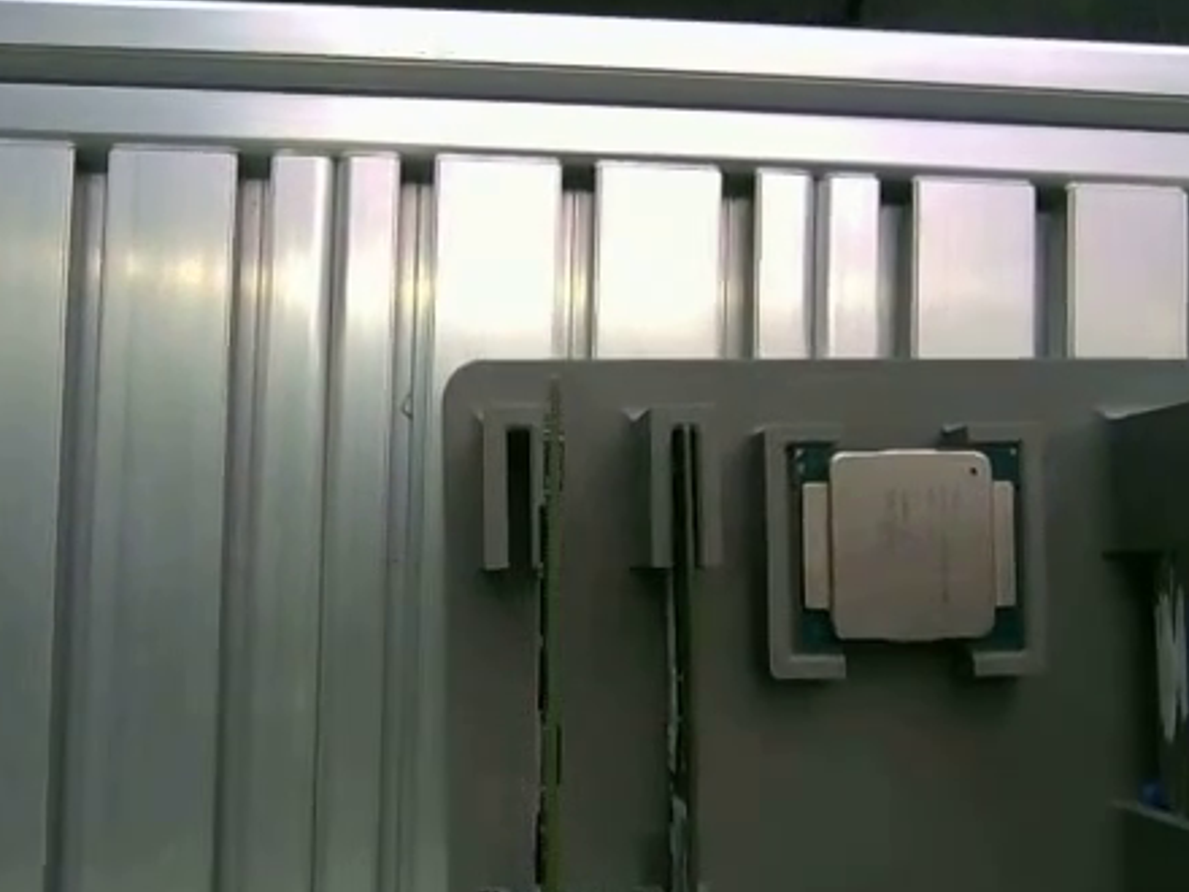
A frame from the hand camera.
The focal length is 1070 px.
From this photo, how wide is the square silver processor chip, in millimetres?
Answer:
37mm
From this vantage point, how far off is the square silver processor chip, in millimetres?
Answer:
240mm
